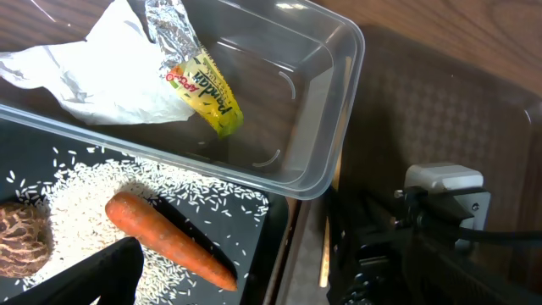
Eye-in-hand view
Q: Camera distance of the white napkin @ (96, 72)?
a. 23.2 cm
b. 66.1 cm
c. 39.2 cm
d. 13.7 cm
A: a
Q: what's the real distance the black tray @ (27, 152) to the white napkin @ (96, 72)
a. 50.2 cm
b. 15.8 cm
c. 8.9 cm
d. 28.2 cm
A: c
Q: how long is the carrot @ (141, 223) actually, not in the image
a. 13.1 cm
b. 18.4 cm
A: a
Q: Estimate depth: the black tray @ (27, 152).
a. 22.9 cm
b. 43.6 cm
A: a
